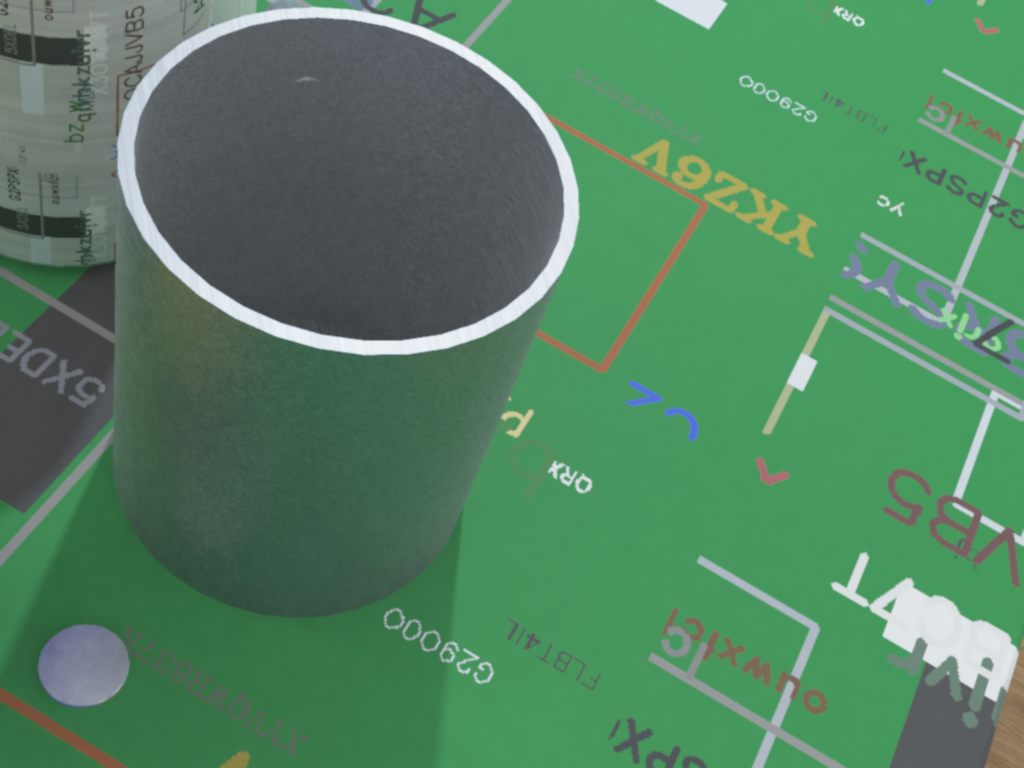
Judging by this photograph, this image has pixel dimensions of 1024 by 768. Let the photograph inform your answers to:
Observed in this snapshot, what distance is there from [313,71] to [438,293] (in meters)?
0.071

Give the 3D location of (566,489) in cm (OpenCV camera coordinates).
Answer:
(1.5, 2.9, 38.0)

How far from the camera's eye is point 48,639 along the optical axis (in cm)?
32.3

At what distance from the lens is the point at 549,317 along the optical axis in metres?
0.413

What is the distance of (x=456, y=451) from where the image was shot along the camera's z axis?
30.0 centimetres

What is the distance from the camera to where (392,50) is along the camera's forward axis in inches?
12.12

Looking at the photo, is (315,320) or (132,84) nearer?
(132,84)

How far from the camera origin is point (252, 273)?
0.366 meters

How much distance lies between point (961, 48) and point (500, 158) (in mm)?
296

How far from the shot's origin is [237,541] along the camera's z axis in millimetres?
312

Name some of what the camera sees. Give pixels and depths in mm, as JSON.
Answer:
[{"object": "mug", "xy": [333, 237], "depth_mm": 359}]

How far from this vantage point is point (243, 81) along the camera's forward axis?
1.002ft

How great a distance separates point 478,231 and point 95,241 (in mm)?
110

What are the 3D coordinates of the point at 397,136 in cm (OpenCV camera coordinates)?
(-2.7, -5.8, 32.8)

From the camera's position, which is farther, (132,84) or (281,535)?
(132,84)

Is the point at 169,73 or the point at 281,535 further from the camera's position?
the point at 281,535

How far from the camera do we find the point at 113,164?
0.351 m

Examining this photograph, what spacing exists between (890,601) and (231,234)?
0.665 feet
